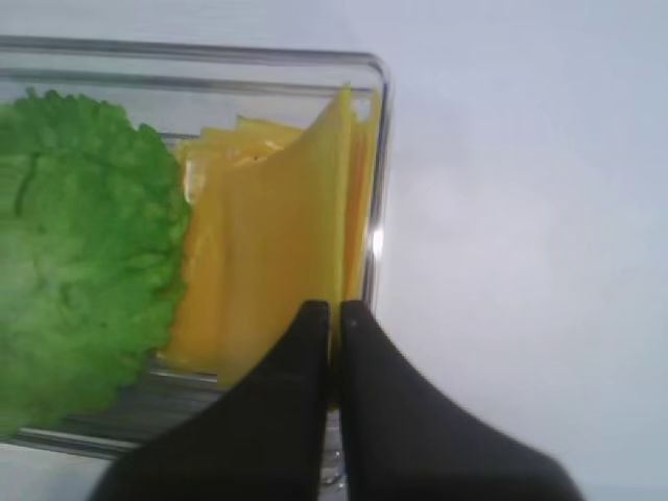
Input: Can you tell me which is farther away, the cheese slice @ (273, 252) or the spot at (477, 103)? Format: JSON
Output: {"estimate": "spot at (477, 103)"}
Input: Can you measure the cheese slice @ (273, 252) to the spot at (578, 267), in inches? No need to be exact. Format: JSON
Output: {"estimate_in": 5}
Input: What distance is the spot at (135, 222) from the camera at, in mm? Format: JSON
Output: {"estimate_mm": 196}
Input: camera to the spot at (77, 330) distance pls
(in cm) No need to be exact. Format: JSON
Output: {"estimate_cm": 19}
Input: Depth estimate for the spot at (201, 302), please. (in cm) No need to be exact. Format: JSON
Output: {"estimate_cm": 19}
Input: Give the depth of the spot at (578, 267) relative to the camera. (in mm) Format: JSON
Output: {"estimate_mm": 216}
